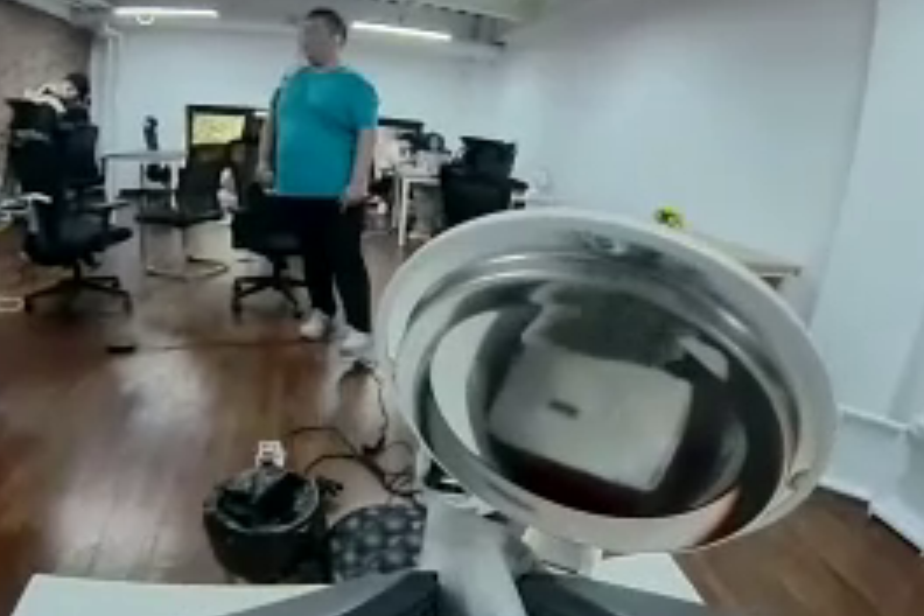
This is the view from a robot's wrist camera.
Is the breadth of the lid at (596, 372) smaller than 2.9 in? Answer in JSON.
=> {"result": false}
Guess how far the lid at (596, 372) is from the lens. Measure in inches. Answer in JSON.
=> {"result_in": 5.0}
